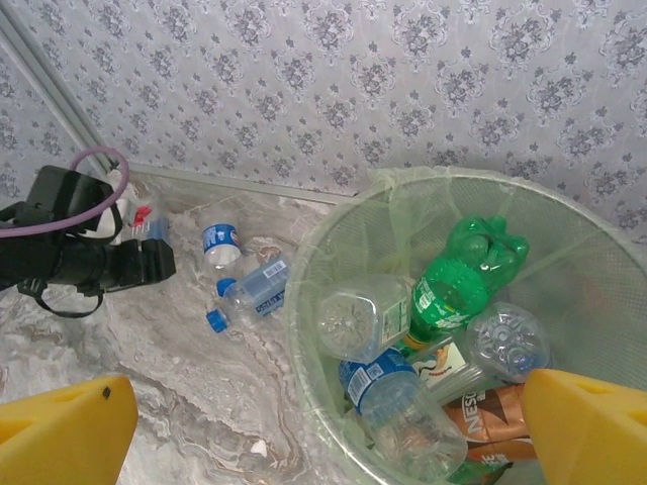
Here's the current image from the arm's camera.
To be level with the bin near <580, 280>, the gripper must still advance 215 mm.
The lateral shift required before the jaws line up with the green bottle near <481, 258> is 121 mm to the right.
Ignoring sideways offset, the green bottle near <481, 258> is ahead of the fingertips along the tool axis by 202 mm.
